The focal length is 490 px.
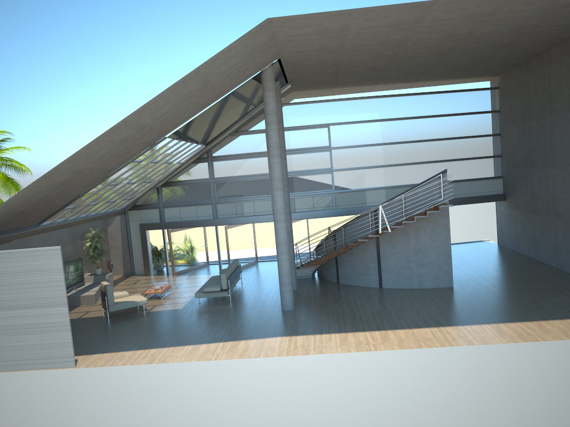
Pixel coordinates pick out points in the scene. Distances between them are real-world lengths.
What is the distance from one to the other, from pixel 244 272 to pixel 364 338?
956cm

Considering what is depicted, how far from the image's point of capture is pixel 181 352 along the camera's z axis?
37.6 feet

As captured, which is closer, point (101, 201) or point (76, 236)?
point (101, 201)

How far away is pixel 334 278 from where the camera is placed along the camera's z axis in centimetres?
1719

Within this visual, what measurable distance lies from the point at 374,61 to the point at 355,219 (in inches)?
196

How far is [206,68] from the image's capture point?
35.0 ft

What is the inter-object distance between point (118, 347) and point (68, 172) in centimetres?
445

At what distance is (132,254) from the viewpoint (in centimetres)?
2180

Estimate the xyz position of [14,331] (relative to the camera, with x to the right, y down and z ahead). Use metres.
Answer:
(-6.08, 2.66, 11.10)

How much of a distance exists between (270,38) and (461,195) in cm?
1255

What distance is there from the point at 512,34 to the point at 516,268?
784 cm

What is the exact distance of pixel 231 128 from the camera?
1848 centimetres

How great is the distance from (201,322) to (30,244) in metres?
6.73

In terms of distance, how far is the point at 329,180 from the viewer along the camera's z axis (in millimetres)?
20201

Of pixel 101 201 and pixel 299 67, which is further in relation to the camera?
pixel 101 201

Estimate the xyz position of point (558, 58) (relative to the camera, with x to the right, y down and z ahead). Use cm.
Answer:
(851, -484, 1535)

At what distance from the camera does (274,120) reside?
13.8 meters

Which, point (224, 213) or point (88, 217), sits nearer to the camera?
point (88, 217)

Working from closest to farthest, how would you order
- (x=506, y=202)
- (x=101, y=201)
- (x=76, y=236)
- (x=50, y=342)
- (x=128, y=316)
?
1. (x=50, y=342)
2. (x=128, y=316)
3. (x=101, y=201)
4. (x=76, y=236)
5. (x=506, y=202)

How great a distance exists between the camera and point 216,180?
20465 millimetres

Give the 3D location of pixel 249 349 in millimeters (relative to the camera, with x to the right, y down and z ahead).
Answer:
(-806, 3117, 11260)

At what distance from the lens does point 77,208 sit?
15.6m

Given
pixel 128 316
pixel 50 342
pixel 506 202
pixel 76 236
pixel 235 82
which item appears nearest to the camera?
pixel 50 342
